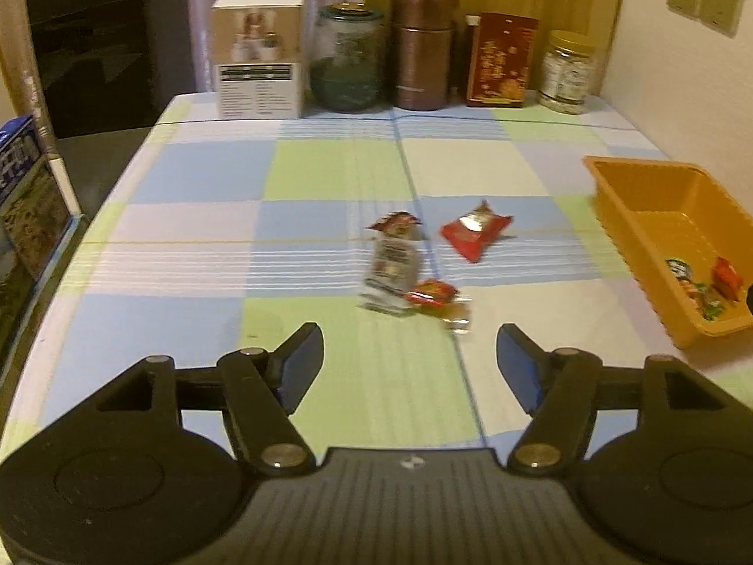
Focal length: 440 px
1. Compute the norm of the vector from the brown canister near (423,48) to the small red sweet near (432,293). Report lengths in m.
0.435
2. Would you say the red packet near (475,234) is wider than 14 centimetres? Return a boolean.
False
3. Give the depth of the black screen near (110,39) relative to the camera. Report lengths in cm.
65.0
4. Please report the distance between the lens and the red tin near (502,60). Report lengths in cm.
67.7
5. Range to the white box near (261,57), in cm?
57.2
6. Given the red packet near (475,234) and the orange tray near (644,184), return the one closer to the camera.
red packet
